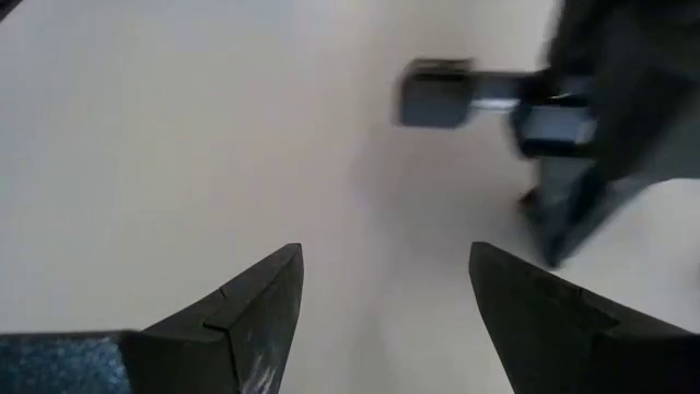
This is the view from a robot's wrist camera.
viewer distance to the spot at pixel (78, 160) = 222 mm.
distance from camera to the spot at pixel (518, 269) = 84 mm.
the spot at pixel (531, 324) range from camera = 76 mm.
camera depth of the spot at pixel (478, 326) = 186 mm.
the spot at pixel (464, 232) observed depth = 210 mm.
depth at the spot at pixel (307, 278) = 194 mm.
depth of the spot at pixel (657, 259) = 207 mm.
